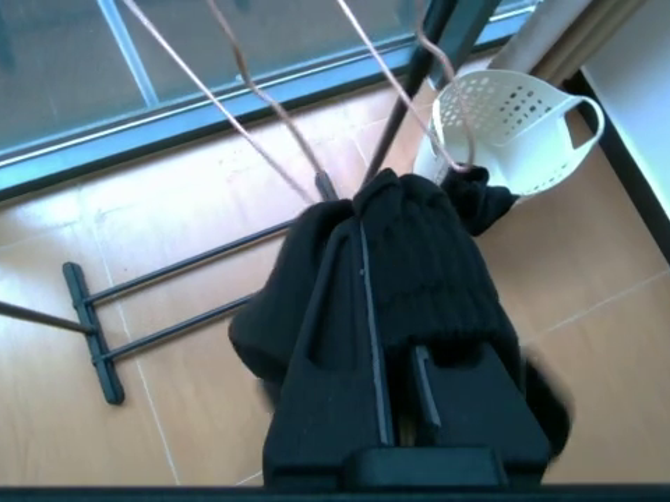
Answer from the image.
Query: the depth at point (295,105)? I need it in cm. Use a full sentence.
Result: The distance between the lens and point (295,105) is 145.5 cm.
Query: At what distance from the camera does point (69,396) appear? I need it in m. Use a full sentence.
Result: Point (69,396) lies at roughly 1.162 m from the camera.
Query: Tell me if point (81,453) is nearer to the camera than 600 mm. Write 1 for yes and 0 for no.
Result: 0
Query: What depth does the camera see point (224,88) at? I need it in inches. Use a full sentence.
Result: The camera is separated from point (224,88) by 54.2 in.
